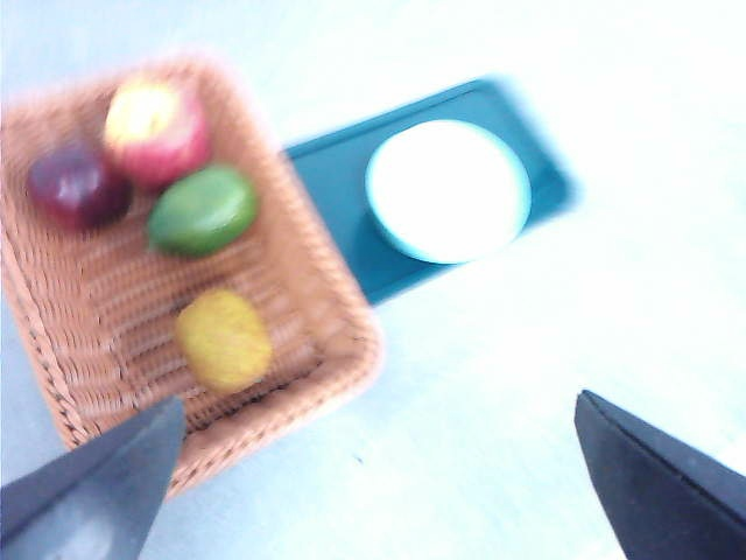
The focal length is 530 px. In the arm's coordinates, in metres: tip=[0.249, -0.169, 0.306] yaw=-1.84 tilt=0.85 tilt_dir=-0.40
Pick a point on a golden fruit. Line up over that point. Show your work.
Golden fruit: at (224, 338)
Going straight down, the gripper lands at: (325, 508)
Gap right in the image ≈ -0.074 m
Gap up in the image ≈ 0.096 m
Image right, in the arm's axes = (cos(yaw), sin(yaw)) = (cos(-1.84), sin(-1.84)) = (-0.266, -0.964)
Image up, in the arm's axes = (-sin(yaw), cos(yaw)) = (0.964, -0.266)
Move = gap right * image right + gap up * image up = -0.074 * (-0.266, -0.964) + 0.096 * (0.964, -0.266) = (0.112, 0.046) m
New position = tip + move = (0.249, -0.169) + (0.112, 0.046) = (0.361, -0.123) m
Distance to move = sqrt(0.112^2 + 0.046^2) = 0.121 m
Already lined up (within 0.02 m)? 0.121 >= 0.02, so no
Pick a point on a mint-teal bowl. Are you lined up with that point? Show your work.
Mint-teal bowl: at (449, 190)
Going straight down, the gripper lands at: (325, 508)
Gap right in the image ≈ 0.091 m
Gap up in the image ≈ 0.246 m
Image right, in the arm's axes = (cos(yaw), sin(yaw)) = (cos(-1.84), sin(-1.84)) = (-0.266, -0.964)
Image up, in the arm's axes = (-sin(yaw), cos(yaw)) = (0.964, -0.266)
Move = gap right * image right + gap up * image up = 0.091 * (-0.266, -0.964) + 0.246 * (0.964, -0.266) = (0.213, -0.153) m
New position = tip + move = (0.249, -0.169) + (0.213, -0.153) = (0.462, -0.322) m
Distance to move = sqrt(0.213^2 + (-0.153)^2) = 0.262 m
Lined up (within 0.02 m)? 0.262 >= 0.02, so no
